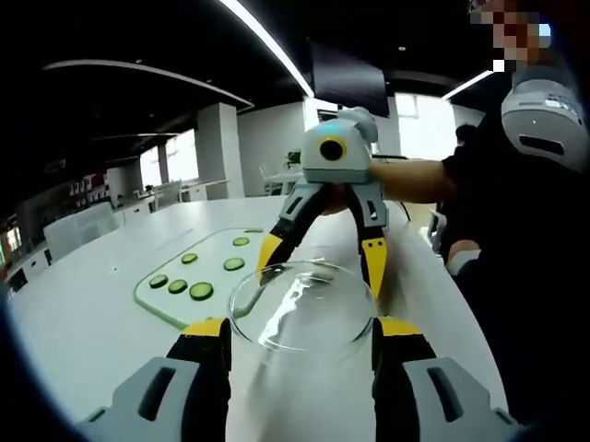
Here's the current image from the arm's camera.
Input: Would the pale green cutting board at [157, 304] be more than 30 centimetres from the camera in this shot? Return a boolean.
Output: false
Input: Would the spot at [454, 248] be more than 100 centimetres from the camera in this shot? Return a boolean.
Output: false
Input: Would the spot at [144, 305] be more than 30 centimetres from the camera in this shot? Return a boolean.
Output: false
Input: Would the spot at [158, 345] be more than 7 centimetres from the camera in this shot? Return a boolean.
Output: true
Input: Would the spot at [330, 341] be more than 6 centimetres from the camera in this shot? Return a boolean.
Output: true
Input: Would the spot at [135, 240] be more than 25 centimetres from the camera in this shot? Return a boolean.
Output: true
